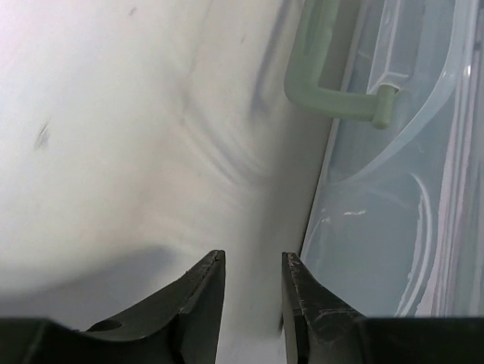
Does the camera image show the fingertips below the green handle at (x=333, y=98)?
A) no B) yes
B

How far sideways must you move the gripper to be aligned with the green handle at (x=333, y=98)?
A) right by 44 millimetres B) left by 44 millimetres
A

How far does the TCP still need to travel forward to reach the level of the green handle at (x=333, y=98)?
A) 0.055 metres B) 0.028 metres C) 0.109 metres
C

